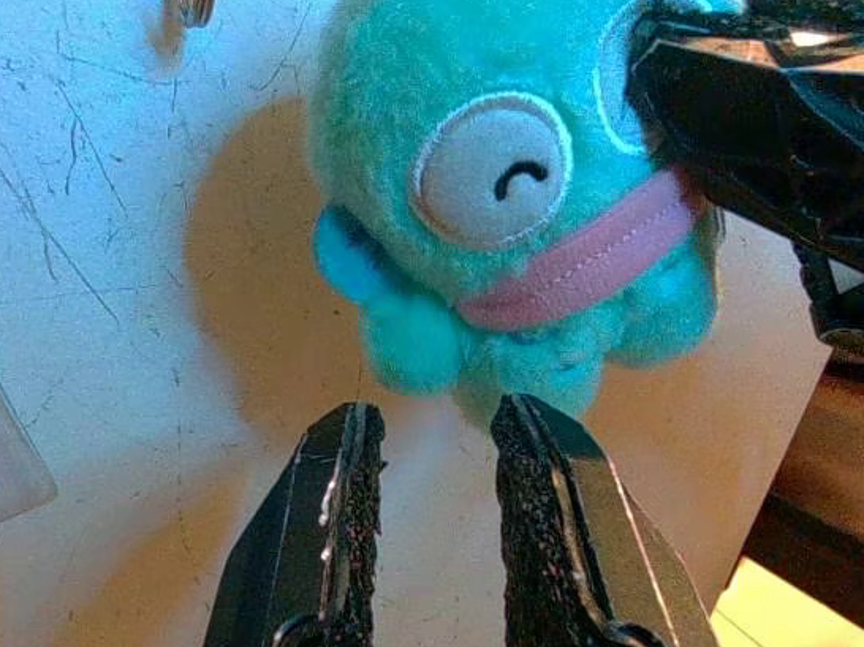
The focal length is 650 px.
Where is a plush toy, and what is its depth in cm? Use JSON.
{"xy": [510, 234], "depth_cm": 10.7}
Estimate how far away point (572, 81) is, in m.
0.099
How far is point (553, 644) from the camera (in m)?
0.073
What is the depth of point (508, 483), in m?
0.098
